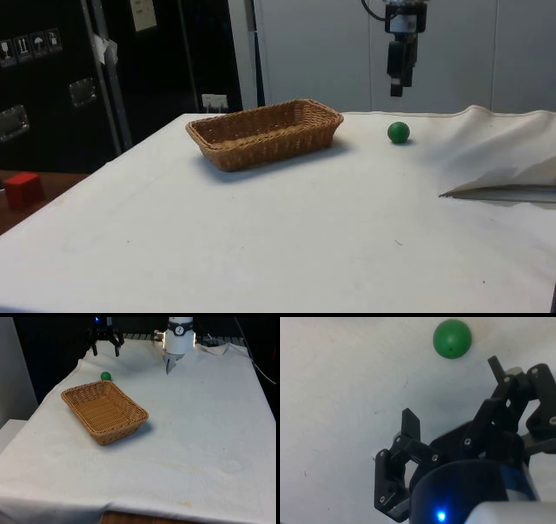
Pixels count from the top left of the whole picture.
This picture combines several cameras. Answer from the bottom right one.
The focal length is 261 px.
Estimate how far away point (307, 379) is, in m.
0.380
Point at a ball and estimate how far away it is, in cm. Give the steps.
Pixel: (452, 338)
Opposite edges: (433, 338), (472, 338)
Size in pixels = 472 - 433 = 39 px
Real size ≈ 4.4 cm
Distance = focal length × real size / size in pixels = 261 × 4.4 / 39 = 29.4 cm
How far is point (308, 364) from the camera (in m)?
0.363
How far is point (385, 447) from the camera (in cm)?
46.3
